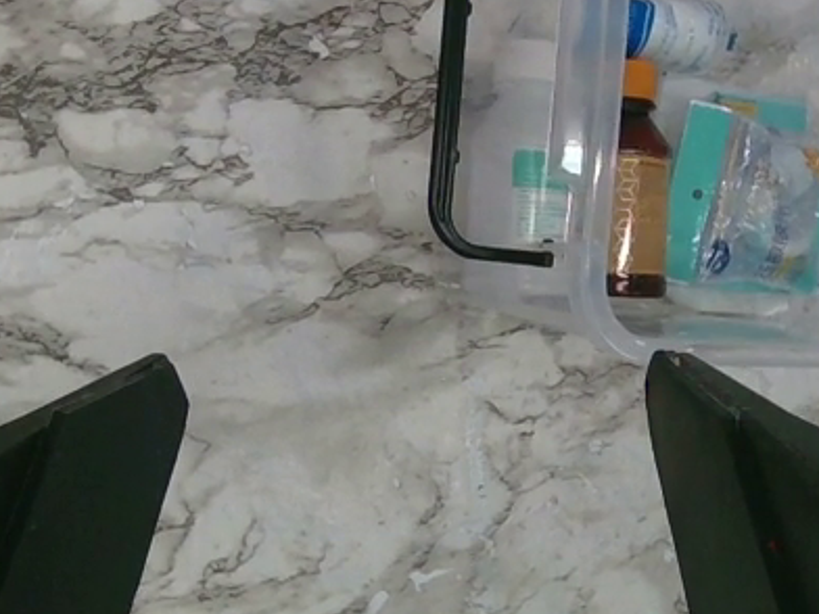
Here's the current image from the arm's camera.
Does the right half of the photo contain more or less of the teal packet at [759, 195] than the left half?
Answer: more
If someone said the camera shows the teal packet at [759, 195] on the gripper's right, would you agree or disagree?
Answer: agree
